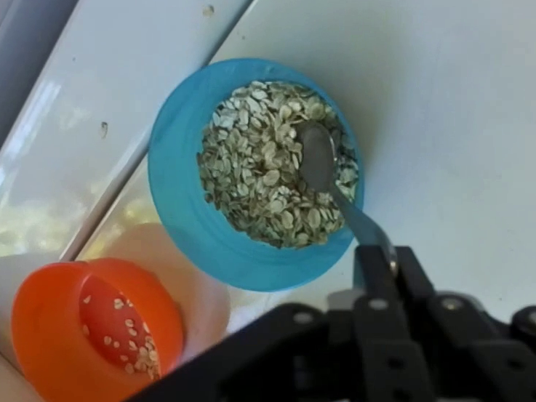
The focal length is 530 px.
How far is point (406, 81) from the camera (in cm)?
27.8
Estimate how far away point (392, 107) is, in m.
0.28
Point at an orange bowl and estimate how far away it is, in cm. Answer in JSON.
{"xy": [62, 368], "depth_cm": 38.4}
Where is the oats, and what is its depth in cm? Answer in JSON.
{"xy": [262, 179], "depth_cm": 29.4}
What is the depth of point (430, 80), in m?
0.27
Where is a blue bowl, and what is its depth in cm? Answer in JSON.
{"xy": [259, 270], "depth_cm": 30.7}
